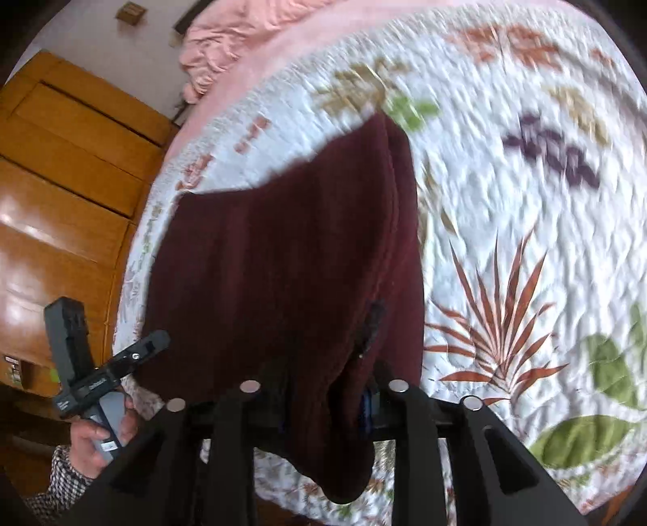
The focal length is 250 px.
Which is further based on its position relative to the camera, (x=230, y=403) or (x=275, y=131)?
(x=275, y=131)

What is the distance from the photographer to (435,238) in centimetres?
14.9

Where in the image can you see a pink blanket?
(242, 36)

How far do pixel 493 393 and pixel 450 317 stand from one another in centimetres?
5.4

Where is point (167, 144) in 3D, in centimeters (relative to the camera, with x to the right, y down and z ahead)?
(-140.7, -117.8, 169.4)

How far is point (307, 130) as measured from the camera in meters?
0.26

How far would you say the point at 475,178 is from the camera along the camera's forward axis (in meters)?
0.14

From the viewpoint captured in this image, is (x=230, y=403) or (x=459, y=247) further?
(x=459, y=247)

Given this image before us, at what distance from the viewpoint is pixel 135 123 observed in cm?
139.2

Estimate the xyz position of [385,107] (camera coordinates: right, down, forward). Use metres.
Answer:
(0.065, -0.172, 0.208)

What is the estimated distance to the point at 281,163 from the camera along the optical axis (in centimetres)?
26.7

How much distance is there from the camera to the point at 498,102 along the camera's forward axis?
5.43 inches

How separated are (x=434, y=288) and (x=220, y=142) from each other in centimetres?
47.8

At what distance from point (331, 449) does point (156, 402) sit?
1.123 ft

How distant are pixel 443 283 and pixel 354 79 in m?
0.29

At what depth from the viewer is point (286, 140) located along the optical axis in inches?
11.04

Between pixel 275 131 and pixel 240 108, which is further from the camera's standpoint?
pixel 240 108

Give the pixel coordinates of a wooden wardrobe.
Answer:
(60, 182)

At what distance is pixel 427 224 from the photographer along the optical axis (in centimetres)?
15.4
